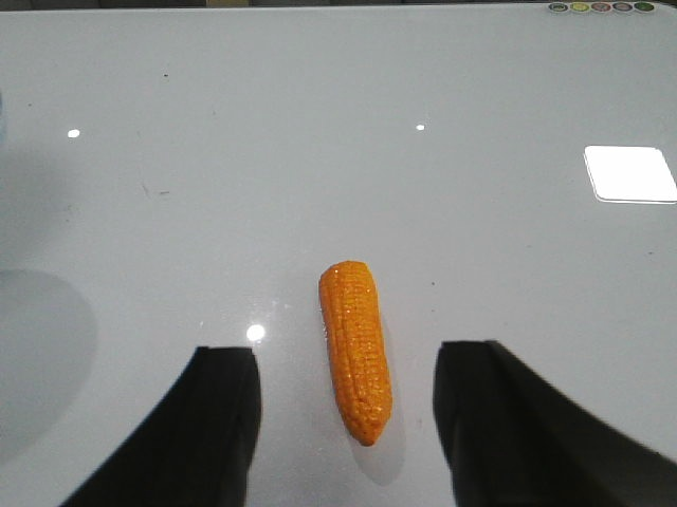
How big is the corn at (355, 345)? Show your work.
Actual size: about 13.1 cm
Edge pixels: (343, 262), (370, 445)
Apparent size = sqrt((370 - 343)^2 + (445 - 262)^2) = 185 px
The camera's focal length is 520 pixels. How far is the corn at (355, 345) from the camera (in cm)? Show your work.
Depth = focal length * actual size / apparent size = 520 * 13.1 / 185 = 36.8 cm
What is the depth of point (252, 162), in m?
0.543
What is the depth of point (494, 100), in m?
0.591
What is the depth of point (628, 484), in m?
0.067
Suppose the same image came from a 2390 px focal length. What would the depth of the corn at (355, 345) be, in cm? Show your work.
Depth = focal length * actual size / apparent size = 2390 * 13.1 / 185 = 169.2 cm
